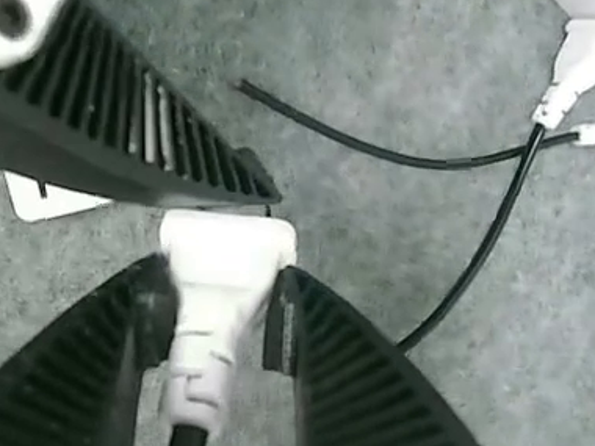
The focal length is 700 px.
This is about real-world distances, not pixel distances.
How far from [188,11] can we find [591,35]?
5.28 inches

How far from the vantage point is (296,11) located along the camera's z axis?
22.1 cm

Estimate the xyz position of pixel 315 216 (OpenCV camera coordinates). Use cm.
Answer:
(0.6, -0.2, 24.3)

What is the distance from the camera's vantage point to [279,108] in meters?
0.23

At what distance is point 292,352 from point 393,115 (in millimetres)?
144

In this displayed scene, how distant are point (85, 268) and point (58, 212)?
0.093 feet

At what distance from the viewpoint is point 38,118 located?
3.38 inches

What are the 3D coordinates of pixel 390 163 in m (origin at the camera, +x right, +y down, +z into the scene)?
(0.032, -0.021, 0.246)

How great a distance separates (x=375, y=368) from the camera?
101mm

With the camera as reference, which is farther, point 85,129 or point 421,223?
point 421,223

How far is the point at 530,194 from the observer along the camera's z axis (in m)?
0.27

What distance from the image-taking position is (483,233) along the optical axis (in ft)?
0.87

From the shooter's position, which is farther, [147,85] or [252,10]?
[252,10]

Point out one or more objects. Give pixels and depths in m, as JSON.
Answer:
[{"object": "white two-prong plug", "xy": [223, 255], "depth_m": 0.121}]

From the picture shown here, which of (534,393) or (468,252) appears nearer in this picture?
(468,252)

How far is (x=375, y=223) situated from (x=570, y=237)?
8.3 cm

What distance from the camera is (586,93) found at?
0.26m

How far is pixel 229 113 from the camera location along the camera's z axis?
224 mm
